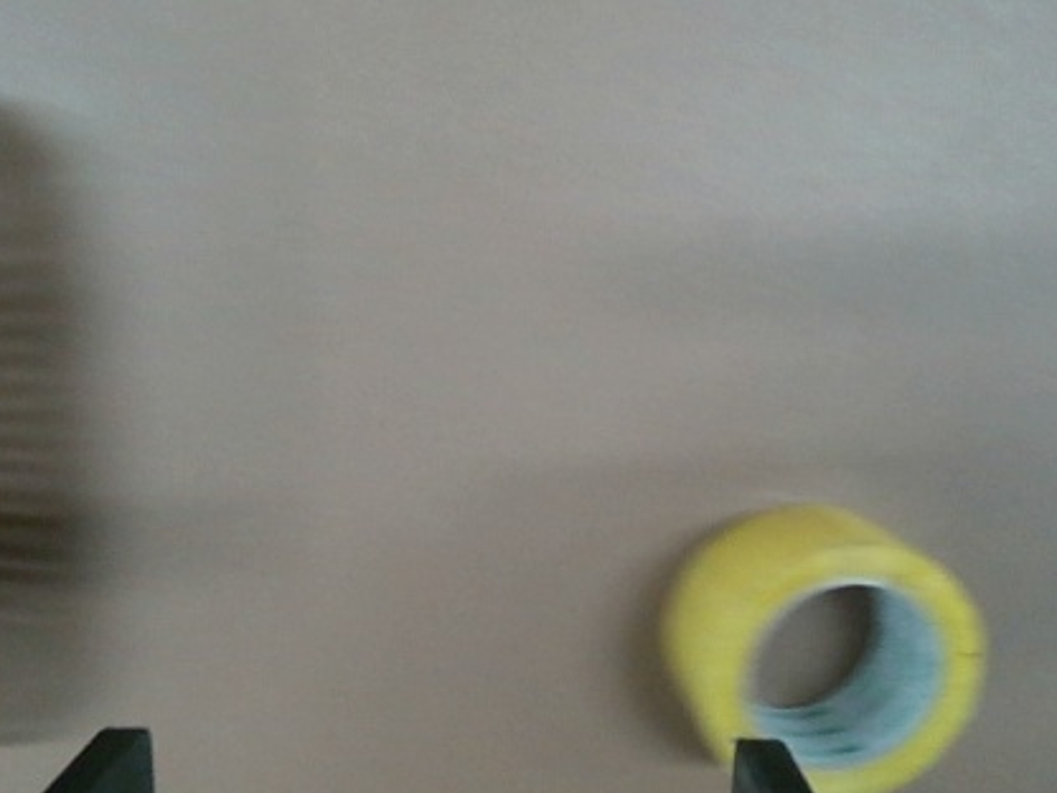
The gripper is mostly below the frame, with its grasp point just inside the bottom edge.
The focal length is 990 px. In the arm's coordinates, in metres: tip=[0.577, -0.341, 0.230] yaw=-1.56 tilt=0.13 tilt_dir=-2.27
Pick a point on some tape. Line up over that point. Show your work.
Tape: pixel (908, 700)
Where the gripper would land: (420, 480)
Gap right in the picture ≈ 0.190 m
Gap up in the picture ≈ -0.092 m
Picture right, in the arm's axes = (cos(yaw), sin(yaw)) = (cos(-1.56), sin(-1.56)) = (0.011, -1.000)
Picture up, in the arm's axes = (-sin(yaw), cos(yaw)) = (1.000, 0.011)
Move = gap right · picture right + gap up · picture up = 0.190 · (0.011, -1.000) + (-0.092) · (1.000, 0.011) = (-0.090, -0.191) m
Target = tip + move = (0.577, -0.341) + (-0.090, -0.191) = (0.487, -0.532) m
Length of the move = √((-0.090)² + (-0.191)²) = 0.211 m
Already lined up (within 0.02 m)? 0.211 ≥ 0.02, so no
